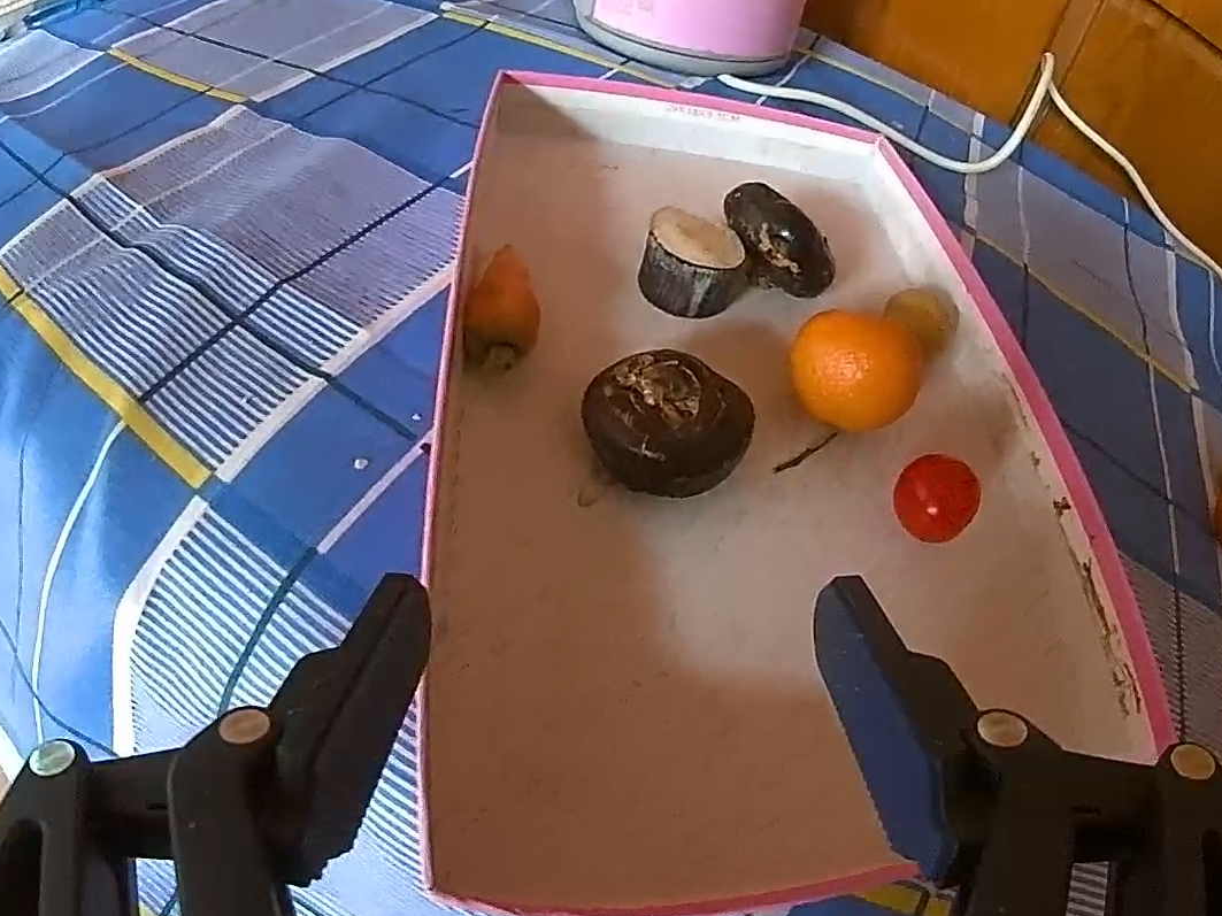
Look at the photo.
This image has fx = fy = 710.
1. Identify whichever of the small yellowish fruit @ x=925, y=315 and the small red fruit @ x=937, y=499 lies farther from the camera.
the small yellowish fruit
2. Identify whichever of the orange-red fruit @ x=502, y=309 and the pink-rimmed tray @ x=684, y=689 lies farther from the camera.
the orange-red fruit
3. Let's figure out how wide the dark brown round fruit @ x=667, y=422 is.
0.044m
